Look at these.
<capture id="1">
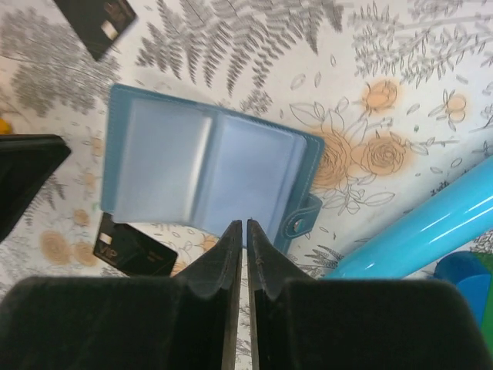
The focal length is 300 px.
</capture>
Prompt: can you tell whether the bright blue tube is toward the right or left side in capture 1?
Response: right

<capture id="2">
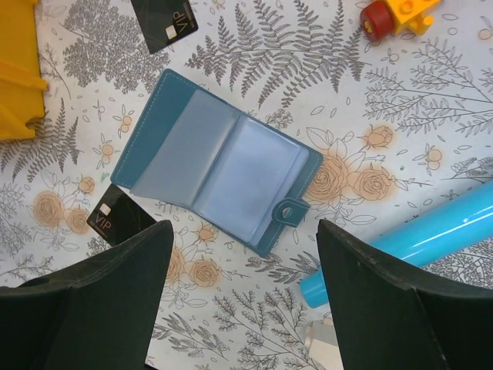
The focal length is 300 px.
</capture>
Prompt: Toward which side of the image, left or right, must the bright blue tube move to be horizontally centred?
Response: left

